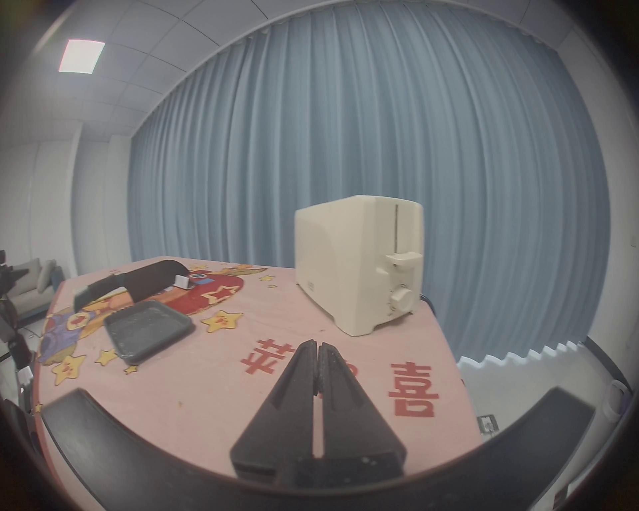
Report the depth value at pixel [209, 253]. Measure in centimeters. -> 129.9
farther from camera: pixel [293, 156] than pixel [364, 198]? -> yes
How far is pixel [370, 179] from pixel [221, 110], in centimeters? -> 137.0
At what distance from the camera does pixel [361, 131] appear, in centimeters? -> 79.8
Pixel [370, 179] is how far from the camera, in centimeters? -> 80.7
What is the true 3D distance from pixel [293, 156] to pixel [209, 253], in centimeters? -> 101.8
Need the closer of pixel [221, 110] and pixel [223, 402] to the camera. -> pixel [223, 402]
